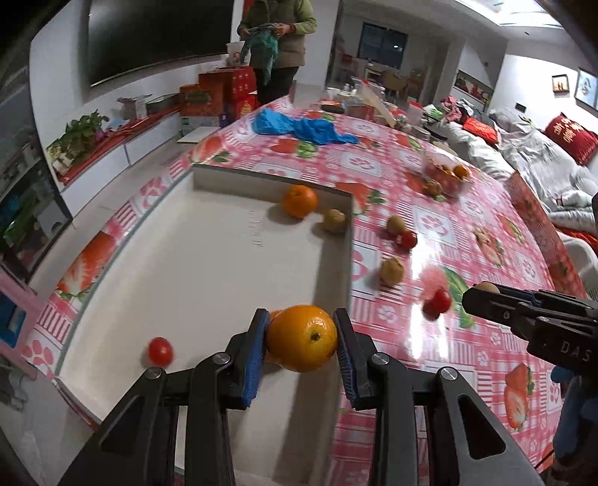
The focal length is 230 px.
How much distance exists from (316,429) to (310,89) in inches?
183.85

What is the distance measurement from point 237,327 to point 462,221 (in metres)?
0.387

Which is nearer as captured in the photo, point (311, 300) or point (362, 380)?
point (362, 380)

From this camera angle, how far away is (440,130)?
6.604 feet

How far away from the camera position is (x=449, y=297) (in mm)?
200

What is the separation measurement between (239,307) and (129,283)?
0.119 metres

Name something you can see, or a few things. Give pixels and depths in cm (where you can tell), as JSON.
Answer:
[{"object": "white tray", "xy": [187, 262], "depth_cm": 20.7}, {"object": "cherry tomato", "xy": [160, 350], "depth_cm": 13.3}, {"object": "kiwi", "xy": [333, 221], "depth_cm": 24.1}, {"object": "person", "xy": [283, 41]}]

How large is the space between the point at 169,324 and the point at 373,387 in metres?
0.166

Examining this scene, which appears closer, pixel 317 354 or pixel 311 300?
pixel 317 354

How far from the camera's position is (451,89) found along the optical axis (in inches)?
107.69

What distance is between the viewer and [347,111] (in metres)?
0.766

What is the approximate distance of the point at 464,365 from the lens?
0.556 ft

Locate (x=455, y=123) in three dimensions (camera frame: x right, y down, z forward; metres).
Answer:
(1.668, -1.431, 1.787)

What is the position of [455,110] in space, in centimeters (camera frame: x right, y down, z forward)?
(175.9, -165.1, 179.7)

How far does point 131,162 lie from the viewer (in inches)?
46.52

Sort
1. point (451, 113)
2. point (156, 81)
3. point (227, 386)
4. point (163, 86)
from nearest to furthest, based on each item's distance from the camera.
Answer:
point (227, 386) → point (156, 81) → point (163, 86) → point (451, 113)

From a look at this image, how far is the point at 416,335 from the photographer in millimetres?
190

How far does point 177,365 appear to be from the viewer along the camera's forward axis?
14.5 centimetres
